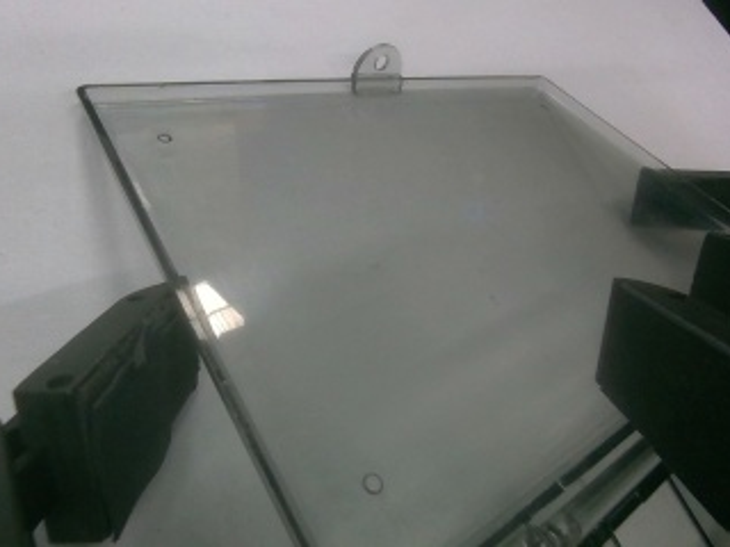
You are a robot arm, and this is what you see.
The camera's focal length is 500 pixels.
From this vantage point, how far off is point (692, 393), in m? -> It's about 0.072 m away.
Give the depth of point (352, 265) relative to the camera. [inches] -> Point (352, 265) sits about 4.9 in away.
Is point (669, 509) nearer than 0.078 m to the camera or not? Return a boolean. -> False
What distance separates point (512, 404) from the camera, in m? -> I'd say 0.122 m.
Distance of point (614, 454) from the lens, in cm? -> Roughly 12.9 cm from the viewpoint.
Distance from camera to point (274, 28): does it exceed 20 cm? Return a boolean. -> False
